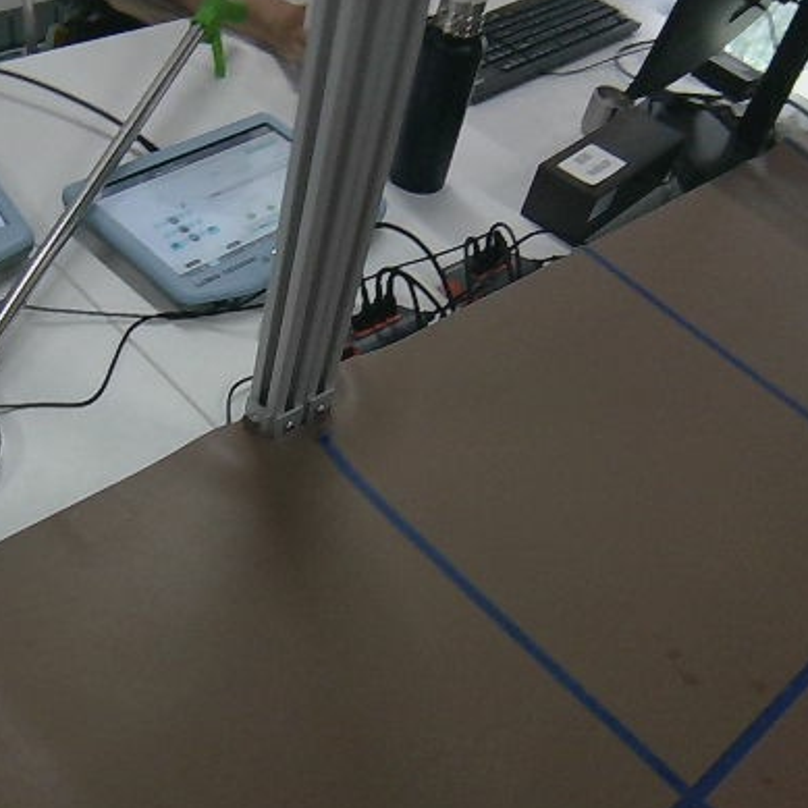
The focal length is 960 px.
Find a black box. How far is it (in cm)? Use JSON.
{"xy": [584, 185], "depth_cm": 108.4}
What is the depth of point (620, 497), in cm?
75.1
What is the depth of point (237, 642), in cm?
62.1
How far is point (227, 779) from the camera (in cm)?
56.5
